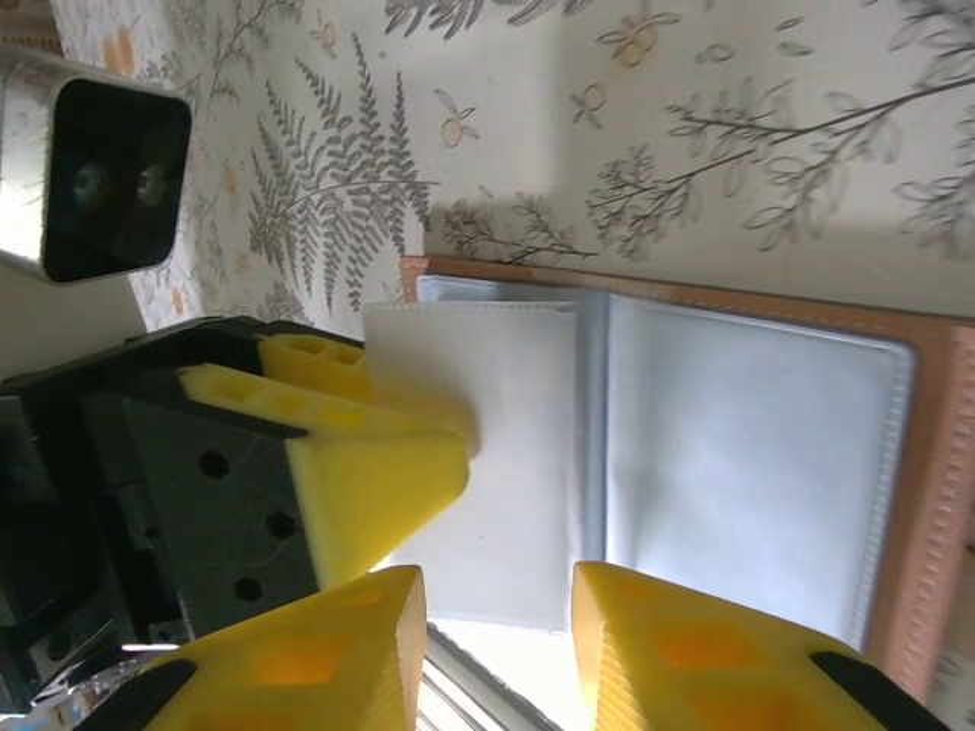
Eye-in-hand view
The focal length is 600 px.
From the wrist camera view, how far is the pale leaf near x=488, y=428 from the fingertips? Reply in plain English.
Straight-line range from the fingertips to the pale leaf near x=488, y=428: 2.5 inches.
